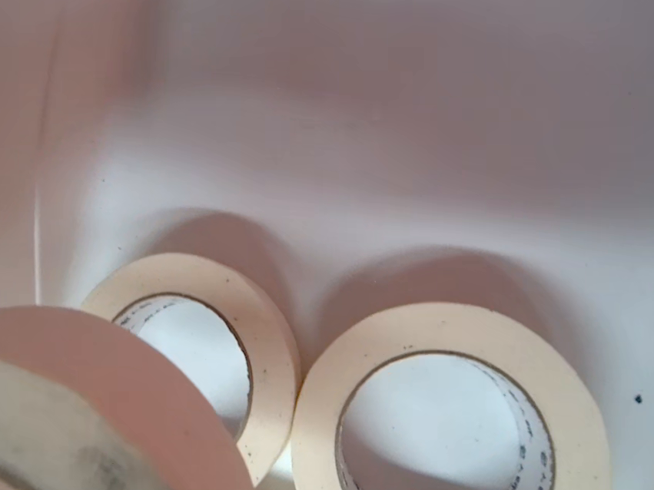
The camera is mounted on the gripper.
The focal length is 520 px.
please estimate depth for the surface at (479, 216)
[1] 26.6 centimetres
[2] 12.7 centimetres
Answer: [1] 26.6 centimetres
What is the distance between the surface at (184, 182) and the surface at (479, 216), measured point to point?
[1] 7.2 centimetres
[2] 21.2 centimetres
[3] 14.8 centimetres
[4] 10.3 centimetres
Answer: [3] 14.8 centimetres
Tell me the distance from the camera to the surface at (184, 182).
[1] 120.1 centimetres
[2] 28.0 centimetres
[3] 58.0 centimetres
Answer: [2] 28.0 centimetres
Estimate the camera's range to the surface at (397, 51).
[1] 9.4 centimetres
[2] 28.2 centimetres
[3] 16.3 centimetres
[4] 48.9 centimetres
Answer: [2] 28.2 centimetres
